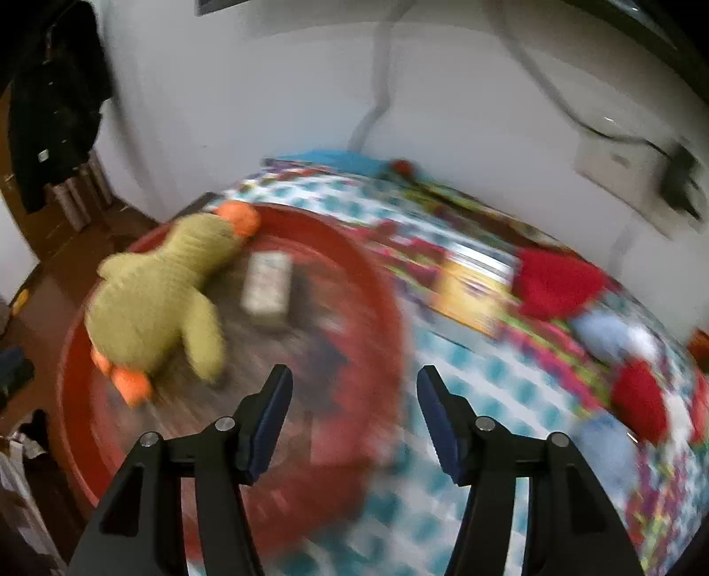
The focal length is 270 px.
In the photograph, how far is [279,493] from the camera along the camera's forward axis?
0.462 ft

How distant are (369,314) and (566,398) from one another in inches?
7.73

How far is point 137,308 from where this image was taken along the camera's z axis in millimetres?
157

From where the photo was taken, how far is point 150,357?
6.49 inches

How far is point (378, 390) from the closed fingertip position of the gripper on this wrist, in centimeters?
4.8

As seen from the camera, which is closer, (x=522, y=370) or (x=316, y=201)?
(x=522, y=370)

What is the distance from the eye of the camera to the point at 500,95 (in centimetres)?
20.3

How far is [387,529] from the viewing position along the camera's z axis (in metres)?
0.121

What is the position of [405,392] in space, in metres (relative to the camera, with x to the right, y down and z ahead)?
(0.030, 0.053, 0.150)

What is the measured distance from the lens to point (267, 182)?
32.7cm

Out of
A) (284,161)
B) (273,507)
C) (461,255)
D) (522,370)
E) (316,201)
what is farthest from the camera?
(284,161)

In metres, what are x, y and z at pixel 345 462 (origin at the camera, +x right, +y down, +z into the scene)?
(-0.005, 0.105, 0.156)

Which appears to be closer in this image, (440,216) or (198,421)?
(198,421)

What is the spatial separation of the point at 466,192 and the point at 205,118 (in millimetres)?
596

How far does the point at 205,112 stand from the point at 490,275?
2.189ft

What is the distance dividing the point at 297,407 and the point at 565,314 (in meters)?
0.258

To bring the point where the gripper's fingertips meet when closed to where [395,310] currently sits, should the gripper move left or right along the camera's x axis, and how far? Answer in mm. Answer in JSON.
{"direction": "right", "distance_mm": 28}

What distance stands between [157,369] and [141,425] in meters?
0.054

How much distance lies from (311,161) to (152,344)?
1.062ft

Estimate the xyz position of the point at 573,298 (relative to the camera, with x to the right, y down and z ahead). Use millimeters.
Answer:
(213, -3, 202)

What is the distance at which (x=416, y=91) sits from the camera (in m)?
0.255

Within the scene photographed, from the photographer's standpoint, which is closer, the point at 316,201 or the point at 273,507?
the point at 273,507

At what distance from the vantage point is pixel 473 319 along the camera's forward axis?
0.631ft

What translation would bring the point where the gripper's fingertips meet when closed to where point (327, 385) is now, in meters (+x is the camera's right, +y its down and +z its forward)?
(-0.020, 0.024, 0.061)

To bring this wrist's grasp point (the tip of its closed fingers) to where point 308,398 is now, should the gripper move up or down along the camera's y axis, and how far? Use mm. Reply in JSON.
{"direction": "down", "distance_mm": 33}

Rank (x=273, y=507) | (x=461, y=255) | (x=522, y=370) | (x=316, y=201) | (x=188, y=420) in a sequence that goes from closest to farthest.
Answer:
1. (x=273, y=507)
2. (x=188, y=420)
3. (x=522, y=370)
4. (x=461, y=255)
5. (x=316, y=201)

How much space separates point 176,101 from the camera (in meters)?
0.463
